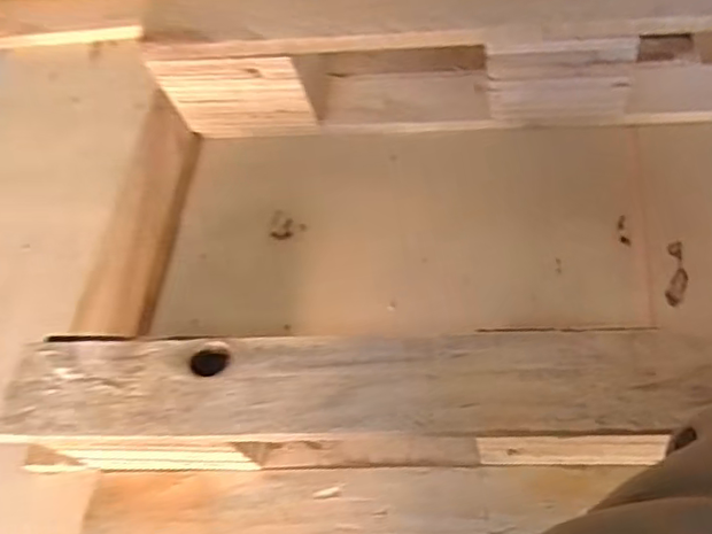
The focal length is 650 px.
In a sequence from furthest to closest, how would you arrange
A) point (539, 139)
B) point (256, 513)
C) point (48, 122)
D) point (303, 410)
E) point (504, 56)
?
1. point (48, 122)
2. point (539, 139)
3. point (504, 56)
4. point (256, 513)
5. point (303, 410)

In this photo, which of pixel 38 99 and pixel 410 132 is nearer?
pixel 410 132

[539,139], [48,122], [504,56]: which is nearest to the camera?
[504,56]

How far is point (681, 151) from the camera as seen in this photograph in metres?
0.52

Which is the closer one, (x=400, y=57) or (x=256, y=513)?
(x=256, y=513)

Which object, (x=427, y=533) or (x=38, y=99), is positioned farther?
(x=38, y=99)

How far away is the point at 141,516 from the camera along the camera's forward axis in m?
0.47

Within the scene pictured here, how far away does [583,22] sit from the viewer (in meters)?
0.46

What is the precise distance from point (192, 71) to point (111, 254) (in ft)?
0.53

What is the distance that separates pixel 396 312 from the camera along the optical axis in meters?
0.51

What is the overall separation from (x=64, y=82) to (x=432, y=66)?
0.37 m

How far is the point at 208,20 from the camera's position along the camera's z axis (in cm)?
53.3

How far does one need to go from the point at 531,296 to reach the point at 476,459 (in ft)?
0.45

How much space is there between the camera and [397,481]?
17.15 inches

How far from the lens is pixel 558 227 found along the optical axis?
512mm

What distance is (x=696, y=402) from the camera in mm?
316

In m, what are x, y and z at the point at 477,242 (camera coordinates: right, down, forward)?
(0.101, -0.020, 0.525)

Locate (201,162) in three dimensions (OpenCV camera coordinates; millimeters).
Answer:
(-131, -93, 612)

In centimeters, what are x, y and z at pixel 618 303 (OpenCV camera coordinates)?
(20.4, 2.9, 47.5)

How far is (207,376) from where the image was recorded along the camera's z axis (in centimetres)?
39.1

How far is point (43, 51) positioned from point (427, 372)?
1.914ft

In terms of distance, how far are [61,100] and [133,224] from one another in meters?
0.20

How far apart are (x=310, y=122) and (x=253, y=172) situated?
2.64 inches
